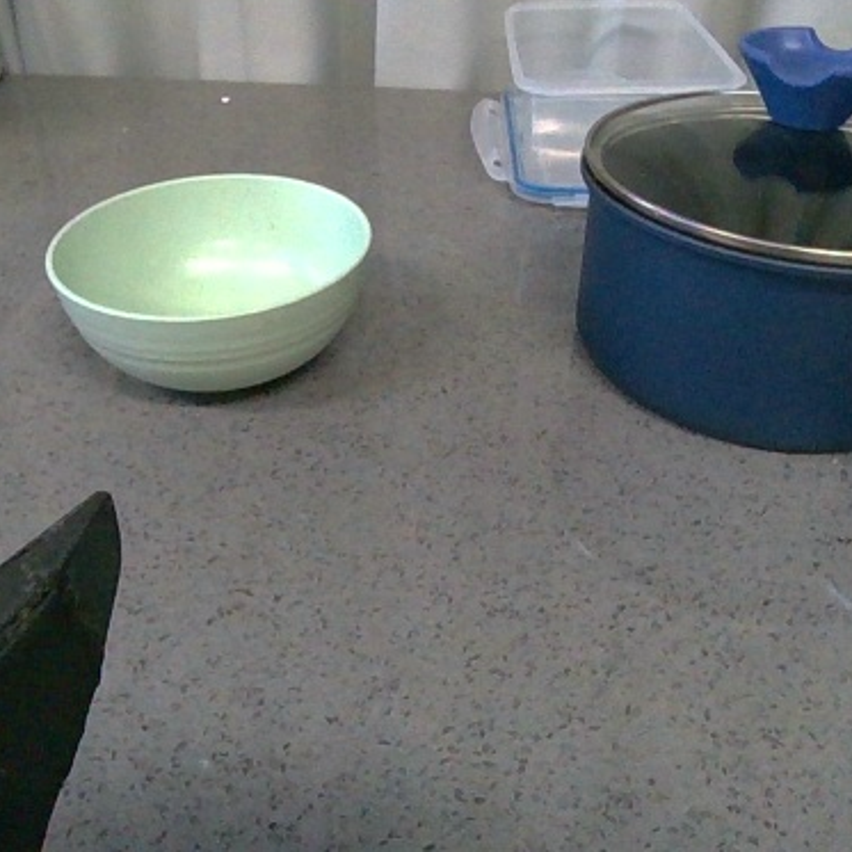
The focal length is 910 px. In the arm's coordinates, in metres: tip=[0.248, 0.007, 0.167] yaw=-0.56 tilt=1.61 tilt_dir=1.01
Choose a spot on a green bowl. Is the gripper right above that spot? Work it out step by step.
Green bowl: pixel (209, 282)
Going straight down, the gripper lands: below the picture
Gap right in the picture ≈ -0.101 m
Gap up in the picture ≈ 0.306 m
Picture right, in the arm's axes = (cos(yaw), sin(yaw)) = (cos(-0.56), sin(-0.56)) = (0.847, -0.531)
Picture up, in the arm's axes = (-sin(yaw), cos(yaw)) = (0.531, 0.847)
Move = gap right × picture right + gap up × picture up = -0.101 × (0.847, -0.531) + 0.306 × (0.531, 0.847) = (0.077, 0.313) m
Target = tip + move = (0.248, 0.007) + (0.077, 0.313) = (0.325, 0.320) m
Length of the move = √(0.077² + 0.313²) = 0.322 m
Lined up (within 0.02 m)? 0.322 ≥ 0.02, so no
